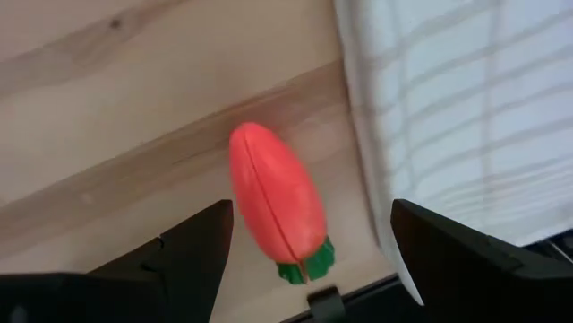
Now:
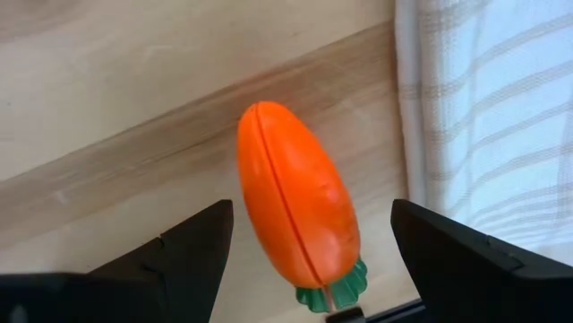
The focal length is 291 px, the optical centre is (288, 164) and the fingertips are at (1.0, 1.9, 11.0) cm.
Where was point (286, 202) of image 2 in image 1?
[267, 198]
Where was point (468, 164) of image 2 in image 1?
[409, 163]
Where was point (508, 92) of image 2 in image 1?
[433, 109]
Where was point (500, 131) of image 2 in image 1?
[430, 137]
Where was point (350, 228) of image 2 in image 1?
[318, 216]
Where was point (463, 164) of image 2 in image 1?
[403, 164]
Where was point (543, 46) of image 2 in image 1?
[455, 75]
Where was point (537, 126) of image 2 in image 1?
[460, 133]
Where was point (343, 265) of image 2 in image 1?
[313, 244]
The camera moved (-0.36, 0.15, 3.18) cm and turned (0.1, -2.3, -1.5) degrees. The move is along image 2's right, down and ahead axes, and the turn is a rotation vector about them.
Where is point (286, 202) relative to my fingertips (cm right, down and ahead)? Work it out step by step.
In image 1: (267, 198)
Lens distortion: small
Without the rotation = (267, 198) rotated by (-0.1, 2.3, 1.5) degrees = (278, 198)
Disparity in x = 278 - 286 = -8 px, too small to triangulate
Depth by eye ≈ 8.2 cm
Right of the camera = (x - centre x) × depth / focal length = (286 - 288) × 8.2 / 291 = -0.1 cm
Down from the camera = (y - centre y) × depth / focal length = (202 - 164) × 8.2 / 291 = 1.1 cm
Offset = (right, down, depth) - fingertips = (-0.1, 1.1, 8.2) - (1.0, 1.9, 11.0) = (-1.1, -0.8, -2.8) cm
Between the fingers? maybe
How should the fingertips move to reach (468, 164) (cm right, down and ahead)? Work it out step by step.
In image 1: (409, 163)
Lens distortion: small
Without the rotation = (409, 163) rotated by (-0.1, 2.3, 1.5) degrees = (423, 167)
Disparity in x = 423 - 468 = -45 px
Pixels from centre = 423 - 288 = 135 px
Depth = (focal length × move right - pixels from centre × move ahead) / disparity = (291 × (-0.36) - 135 × 3.18) / (-45) = (-104.76 - 429.3) / (-45) = -534.06 / (-45) = 11.9 cm
Right of the camera = (x - centre x) × depth / focal length = (468 - 288) × 11.9 / 291 = 7.4 cm
Down from the camera = (y - centre y) × depth / focal length = (164 - 164) × 11.9 / 291 = 0.0 cm
Offset = (right, down, depth) - fingertips = (7.4, 0.0, 11.9) - (1.0, 1.9, 11.0) = (6.4, -1.9, 0.9) cm
Between the fingers? no
